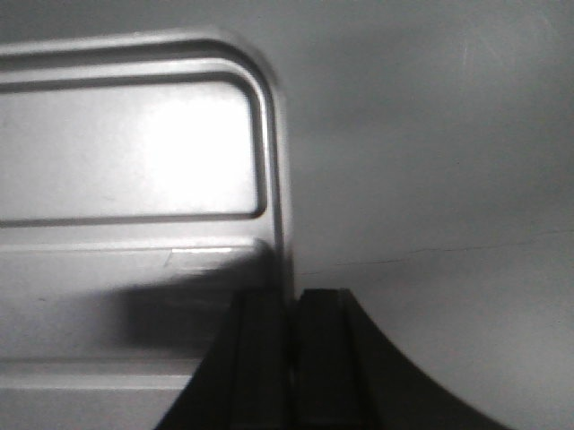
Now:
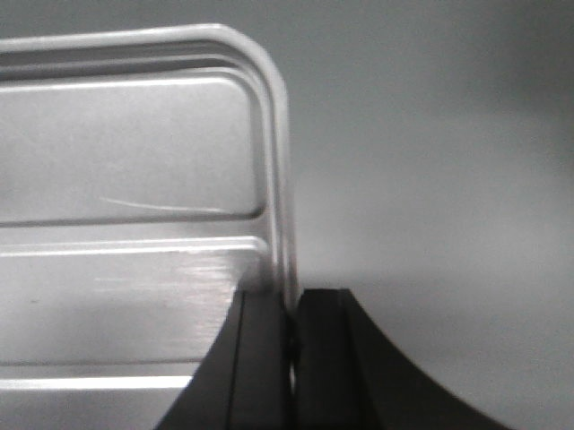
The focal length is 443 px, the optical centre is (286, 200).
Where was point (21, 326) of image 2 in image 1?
[47, 326]
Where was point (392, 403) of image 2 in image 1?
on the gripper
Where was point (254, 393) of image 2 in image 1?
on the gripper
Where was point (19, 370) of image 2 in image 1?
[44, 368]
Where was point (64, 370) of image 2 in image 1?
[87, 369]
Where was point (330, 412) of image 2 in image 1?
on the gripper
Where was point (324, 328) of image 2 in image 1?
on the gripper
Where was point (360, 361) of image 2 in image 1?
on the gripper
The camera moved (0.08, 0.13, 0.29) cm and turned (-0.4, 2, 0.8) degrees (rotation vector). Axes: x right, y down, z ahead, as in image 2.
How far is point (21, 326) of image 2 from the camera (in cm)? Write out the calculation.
Same point in image 1: (47, 326)
Lens distortion: small
Without the rotation = (47, 326) rotated by (0.4, -2, -0.8) degrees = (29, 329)
Shift in x = 29 - 21 = 8 px, too small to triangulate
Estimated depth ~ 12.8 cm
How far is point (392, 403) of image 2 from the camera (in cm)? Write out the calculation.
Same point in image 1: it moves with the camera, so can't triangulate
Estimated depth ~ 6.7 cm
